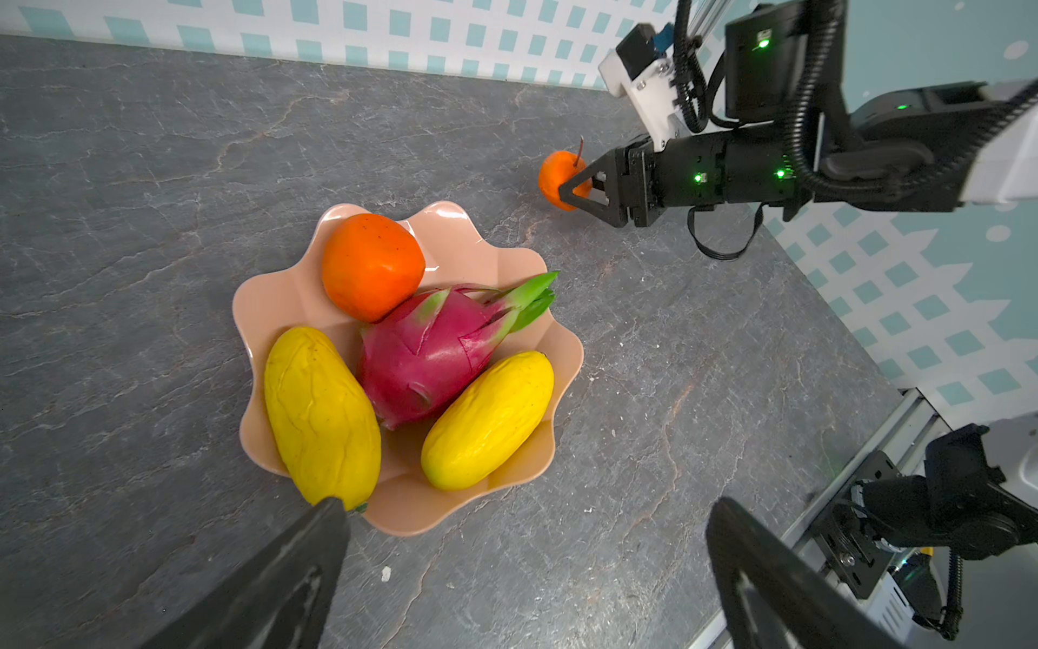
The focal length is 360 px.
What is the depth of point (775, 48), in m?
0.230
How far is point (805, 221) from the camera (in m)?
0.679
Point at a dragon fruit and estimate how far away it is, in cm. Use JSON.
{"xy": [430, 348], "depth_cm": 24.6}
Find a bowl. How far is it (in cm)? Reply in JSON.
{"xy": [283, 300], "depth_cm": 26.5}
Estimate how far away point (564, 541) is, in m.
0.301
